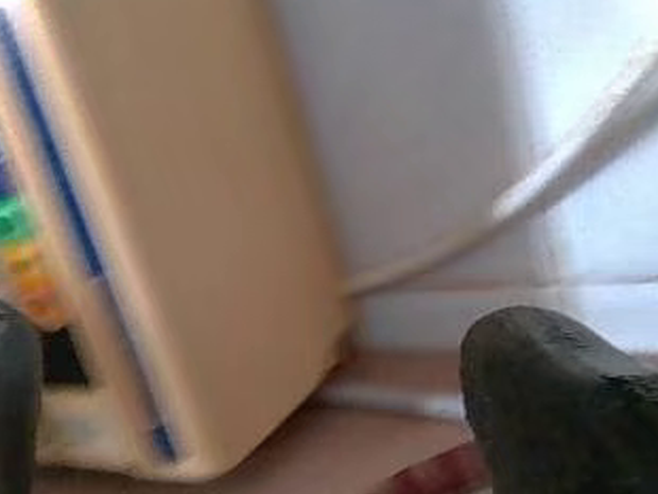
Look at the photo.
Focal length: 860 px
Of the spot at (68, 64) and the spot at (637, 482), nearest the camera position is the spot at (637, 482).
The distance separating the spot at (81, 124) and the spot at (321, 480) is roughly 185 millimetres.
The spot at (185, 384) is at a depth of 339 millimetres.
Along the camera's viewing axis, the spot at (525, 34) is 382 millimetres out.
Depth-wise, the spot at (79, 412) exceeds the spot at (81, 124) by 60 millimetres.
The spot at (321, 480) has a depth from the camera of 371 millimetres.
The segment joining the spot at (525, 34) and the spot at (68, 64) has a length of 197 millimetres.
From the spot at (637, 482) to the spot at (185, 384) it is 286 millimetres.
